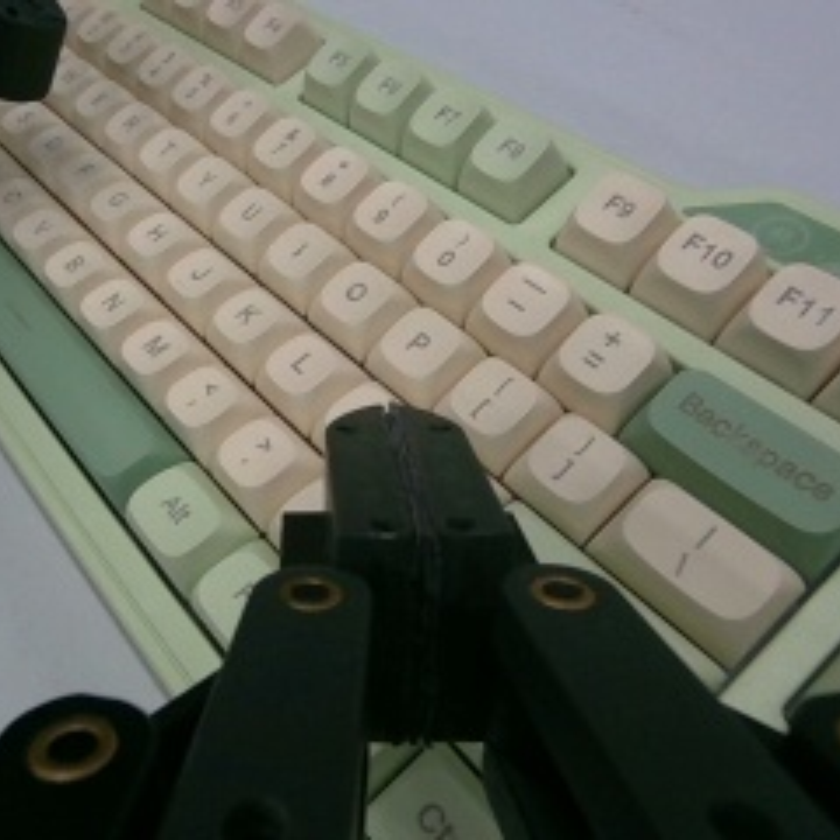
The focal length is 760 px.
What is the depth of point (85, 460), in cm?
15.6
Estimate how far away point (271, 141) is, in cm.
18.5
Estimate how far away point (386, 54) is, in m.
0.189
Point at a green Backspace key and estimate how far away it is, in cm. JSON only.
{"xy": [757, 460], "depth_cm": 11.8}
